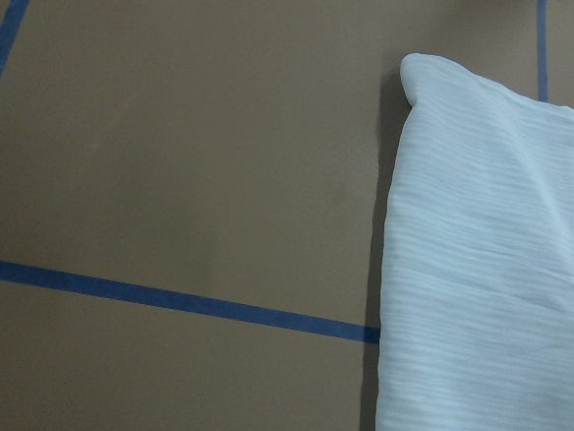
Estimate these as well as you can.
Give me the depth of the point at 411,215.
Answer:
It's 30.7 cm away.
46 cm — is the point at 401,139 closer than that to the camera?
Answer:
Yes.
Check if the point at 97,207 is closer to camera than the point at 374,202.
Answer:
Yes.
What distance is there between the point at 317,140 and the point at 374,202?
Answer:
~5.7 cm
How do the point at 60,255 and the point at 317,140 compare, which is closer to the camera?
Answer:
The point at 60,255, it seems.
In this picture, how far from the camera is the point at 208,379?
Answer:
Depth: 25.1 cm.
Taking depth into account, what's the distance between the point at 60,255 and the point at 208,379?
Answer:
~10.5 cm
